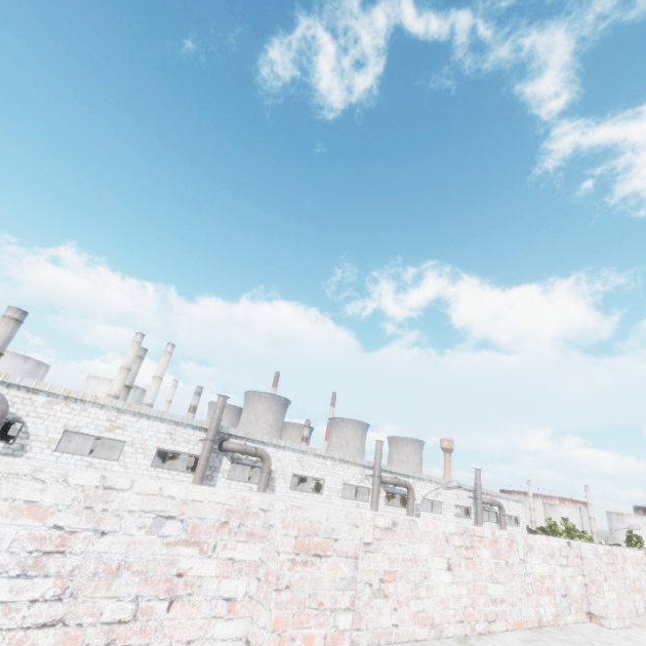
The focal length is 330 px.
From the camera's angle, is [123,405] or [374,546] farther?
[123,405]

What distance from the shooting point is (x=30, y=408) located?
52.5 feet

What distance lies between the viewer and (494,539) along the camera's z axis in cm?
332

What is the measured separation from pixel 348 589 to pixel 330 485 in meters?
24.4

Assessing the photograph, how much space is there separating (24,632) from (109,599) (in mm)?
306

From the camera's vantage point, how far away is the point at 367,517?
2.54 m

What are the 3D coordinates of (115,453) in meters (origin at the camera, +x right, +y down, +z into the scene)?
(-20.32, 12.94, 32.12)

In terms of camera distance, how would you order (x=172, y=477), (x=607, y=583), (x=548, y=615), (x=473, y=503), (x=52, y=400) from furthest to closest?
(x=473, y=503) > (x=172, y=477) > (x=52, y=400) > (x=607, y=583) > (x=548, y=615)

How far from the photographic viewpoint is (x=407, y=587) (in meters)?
2.57

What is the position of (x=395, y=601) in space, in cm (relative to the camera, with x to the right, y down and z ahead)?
(55, 211, 247)

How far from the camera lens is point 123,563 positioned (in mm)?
1650

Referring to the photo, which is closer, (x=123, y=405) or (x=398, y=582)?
(x=398, y=582)

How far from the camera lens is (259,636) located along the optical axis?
1773 mm

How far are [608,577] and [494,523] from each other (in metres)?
37.2

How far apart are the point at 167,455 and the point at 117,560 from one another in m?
38.6

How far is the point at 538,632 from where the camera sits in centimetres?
321

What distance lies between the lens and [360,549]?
2.43 m

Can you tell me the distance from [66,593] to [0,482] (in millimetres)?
591

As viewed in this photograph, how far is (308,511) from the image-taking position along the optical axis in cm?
207

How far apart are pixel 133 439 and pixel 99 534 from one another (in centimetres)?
1964

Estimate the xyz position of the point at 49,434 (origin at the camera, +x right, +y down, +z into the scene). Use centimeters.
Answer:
(-1344, 554, 1614)

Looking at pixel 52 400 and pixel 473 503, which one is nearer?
pixel 52 400

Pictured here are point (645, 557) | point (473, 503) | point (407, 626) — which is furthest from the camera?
point (473, 503)
